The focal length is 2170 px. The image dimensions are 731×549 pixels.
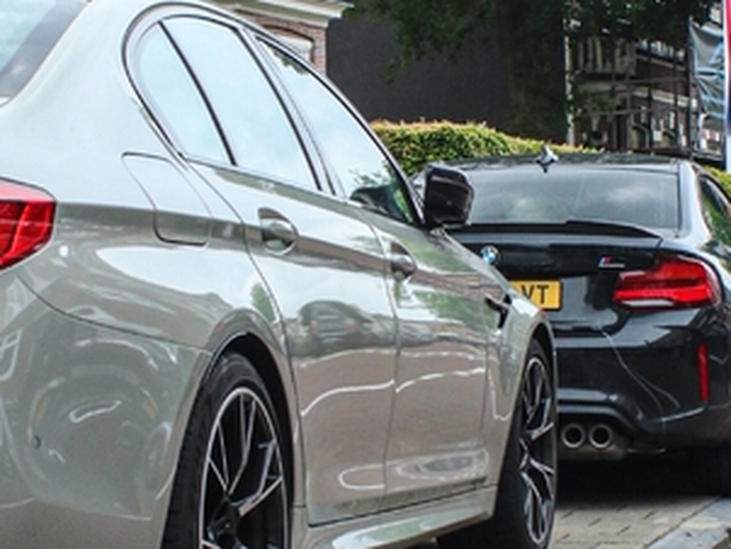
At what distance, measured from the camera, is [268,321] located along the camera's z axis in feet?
16.0

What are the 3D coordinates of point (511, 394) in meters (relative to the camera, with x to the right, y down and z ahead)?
(0.48, 0.40, 7.13)

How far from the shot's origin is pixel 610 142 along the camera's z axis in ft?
170

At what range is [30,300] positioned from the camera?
395 cm

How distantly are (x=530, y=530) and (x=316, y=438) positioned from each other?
2365 mm

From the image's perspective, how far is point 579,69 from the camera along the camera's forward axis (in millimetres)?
48029

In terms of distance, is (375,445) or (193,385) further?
(375,445)

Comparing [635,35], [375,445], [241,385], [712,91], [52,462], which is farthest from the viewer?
[635,35]

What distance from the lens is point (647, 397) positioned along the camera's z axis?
30.6 ft

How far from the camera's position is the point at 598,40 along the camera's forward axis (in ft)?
154

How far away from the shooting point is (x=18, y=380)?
3.90 m

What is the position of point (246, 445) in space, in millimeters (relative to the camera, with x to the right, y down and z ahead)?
(-261, 375, 4749)

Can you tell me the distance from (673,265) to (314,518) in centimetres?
441

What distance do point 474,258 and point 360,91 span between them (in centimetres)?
4122

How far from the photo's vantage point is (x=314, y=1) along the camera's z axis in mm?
32469

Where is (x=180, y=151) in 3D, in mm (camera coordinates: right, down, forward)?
(-413, -275, 4868)

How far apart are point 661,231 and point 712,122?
4974cm

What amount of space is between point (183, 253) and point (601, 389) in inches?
198

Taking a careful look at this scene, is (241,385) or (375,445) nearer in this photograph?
(241,385)

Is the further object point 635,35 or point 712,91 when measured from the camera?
point 635,35

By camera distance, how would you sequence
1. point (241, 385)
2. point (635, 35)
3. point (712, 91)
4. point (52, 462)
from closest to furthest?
point (52, 462)
point (241, 385)
point (712, 91)
point (635, 35)

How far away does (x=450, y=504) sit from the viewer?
6499 millimetres

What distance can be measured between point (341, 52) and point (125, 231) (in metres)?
44.7
